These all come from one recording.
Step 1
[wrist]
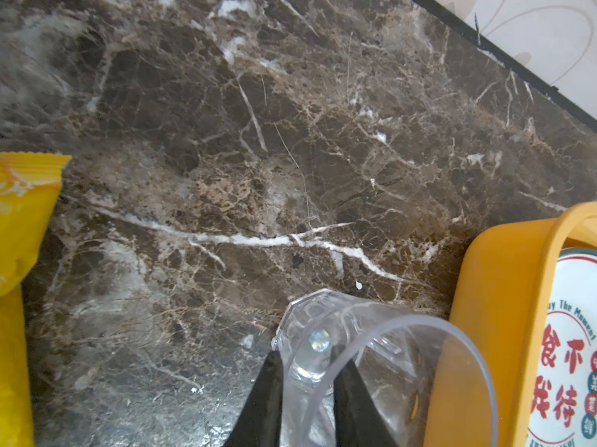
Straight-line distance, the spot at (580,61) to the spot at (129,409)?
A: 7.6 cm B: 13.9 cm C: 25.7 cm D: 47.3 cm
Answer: D
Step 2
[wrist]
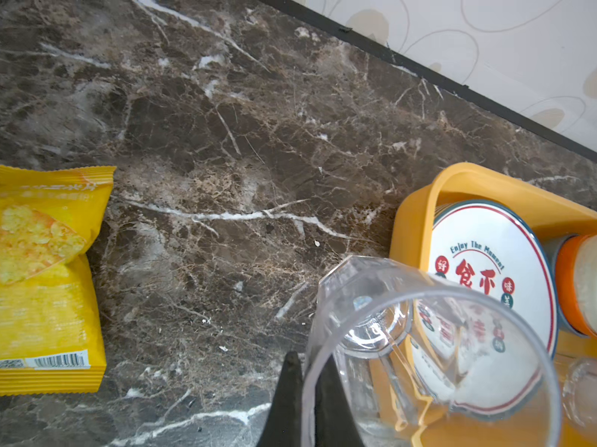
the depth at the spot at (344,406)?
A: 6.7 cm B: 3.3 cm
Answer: A
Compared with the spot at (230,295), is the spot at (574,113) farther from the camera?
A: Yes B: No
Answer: A
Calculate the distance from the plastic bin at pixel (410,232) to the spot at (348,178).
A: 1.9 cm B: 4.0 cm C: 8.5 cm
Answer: C
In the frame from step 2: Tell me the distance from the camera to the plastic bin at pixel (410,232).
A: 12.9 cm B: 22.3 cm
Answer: B
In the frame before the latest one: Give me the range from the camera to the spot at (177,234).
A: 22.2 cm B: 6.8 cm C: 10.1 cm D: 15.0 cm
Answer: D
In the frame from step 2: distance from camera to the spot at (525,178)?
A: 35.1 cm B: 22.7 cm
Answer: A
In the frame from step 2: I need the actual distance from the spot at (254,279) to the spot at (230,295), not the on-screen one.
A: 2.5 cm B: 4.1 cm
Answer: A
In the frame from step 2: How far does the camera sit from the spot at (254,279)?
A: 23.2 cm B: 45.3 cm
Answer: A
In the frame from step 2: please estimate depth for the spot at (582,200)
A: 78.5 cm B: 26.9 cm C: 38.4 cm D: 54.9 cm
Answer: C
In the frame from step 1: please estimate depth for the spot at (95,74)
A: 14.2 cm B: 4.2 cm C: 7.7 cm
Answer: A
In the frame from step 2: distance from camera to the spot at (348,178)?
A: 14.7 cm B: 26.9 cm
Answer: B
